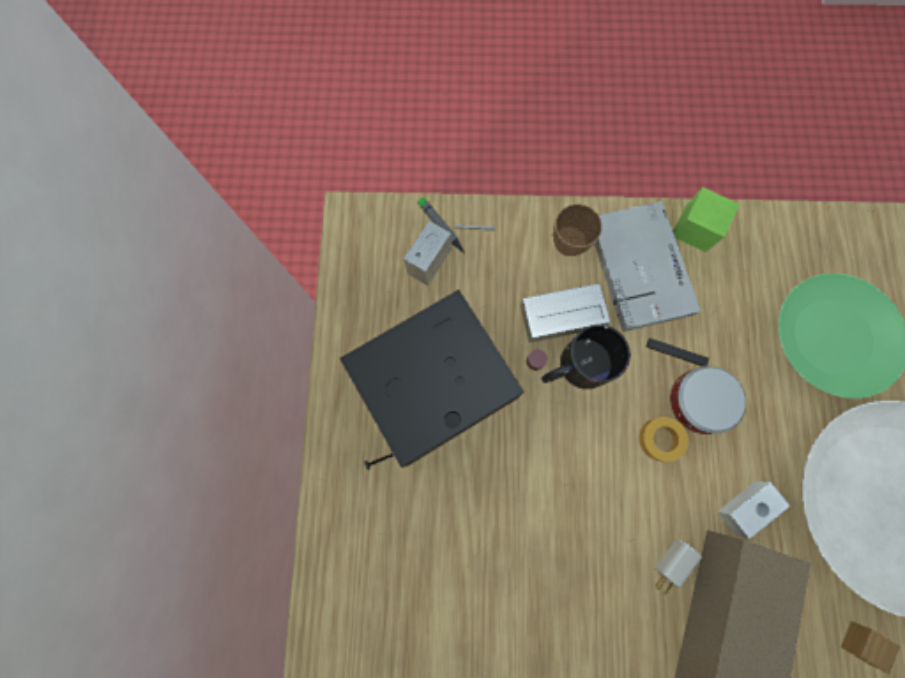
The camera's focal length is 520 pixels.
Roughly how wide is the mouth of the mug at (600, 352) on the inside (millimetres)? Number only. 66
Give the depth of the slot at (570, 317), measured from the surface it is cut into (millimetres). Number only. 7
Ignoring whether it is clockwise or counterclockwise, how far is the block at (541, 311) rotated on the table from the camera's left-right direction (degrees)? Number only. 11
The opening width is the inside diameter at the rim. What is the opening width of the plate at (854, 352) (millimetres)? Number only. 165
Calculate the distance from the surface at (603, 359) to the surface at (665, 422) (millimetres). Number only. 110
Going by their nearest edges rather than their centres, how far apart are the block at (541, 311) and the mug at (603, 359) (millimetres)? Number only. 8
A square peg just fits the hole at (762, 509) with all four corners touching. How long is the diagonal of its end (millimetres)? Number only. 17
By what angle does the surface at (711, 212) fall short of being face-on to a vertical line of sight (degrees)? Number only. 0
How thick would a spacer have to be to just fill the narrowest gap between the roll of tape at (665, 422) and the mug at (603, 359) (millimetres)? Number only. 72
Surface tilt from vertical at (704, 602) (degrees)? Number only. 0
